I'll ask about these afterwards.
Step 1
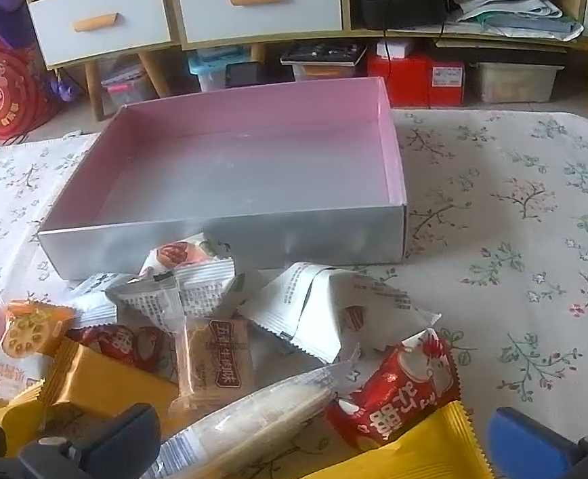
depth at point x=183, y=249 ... 11 in
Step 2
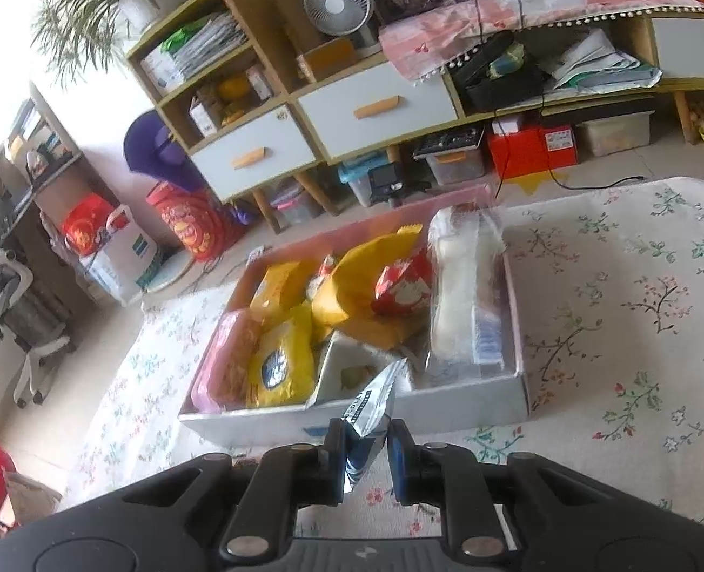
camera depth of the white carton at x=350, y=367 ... 9 in
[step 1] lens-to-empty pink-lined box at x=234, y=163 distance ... 17 in
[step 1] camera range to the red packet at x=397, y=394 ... 8 in
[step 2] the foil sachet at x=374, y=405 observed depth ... 5 in
